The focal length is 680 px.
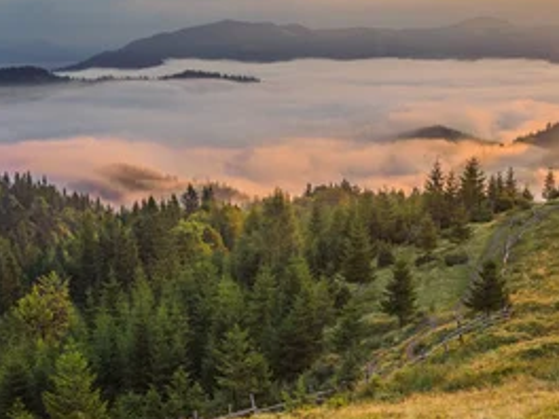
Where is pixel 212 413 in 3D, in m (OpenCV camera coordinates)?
(-5.39, 16.71, 54.42)

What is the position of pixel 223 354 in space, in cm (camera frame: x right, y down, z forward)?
(-475, 1252, 5761)

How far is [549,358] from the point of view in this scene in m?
31.7

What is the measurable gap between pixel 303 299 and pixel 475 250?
80.7ft

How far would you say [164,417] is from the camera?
58.5 meters

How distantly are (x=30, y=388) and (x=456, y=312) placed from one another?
46.5m

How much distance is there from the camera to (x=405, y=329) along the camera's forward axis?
5350 centimetres

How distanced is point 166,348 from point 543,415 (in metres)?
56.1

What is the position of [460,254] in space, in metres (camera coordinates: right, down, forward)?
(19.81, 5.12, 73.58)

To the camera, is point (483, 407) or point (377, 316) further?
point (377, 316)

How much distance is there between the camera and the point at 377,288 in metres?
74.5

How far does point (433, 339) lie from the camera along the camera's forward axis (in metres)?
43.3

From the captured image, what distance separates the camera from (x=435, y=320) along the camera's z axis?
173ft

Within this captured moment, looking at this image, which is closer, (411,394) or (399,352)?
(411,394)

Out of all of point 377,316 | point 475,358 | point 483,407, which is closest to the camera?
point 483,407

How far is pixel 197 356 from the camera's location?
7440cm

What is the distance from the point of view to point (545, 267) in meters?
56.8

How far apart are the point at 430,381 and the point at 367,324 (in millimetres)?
26955

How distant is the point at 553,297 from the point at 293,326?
898 inches

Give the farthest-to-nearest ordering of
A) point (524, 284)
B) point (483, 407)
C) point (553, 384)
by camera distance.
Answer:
1. point (524, 284)
2. point (553, 384)
3. point (483, 407)

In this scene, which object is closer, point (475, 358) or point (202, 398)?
point (475, 358)

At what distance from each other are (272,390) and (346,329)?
29.6 feet

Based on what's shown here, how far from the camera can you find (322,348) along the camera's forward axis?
60835 mm
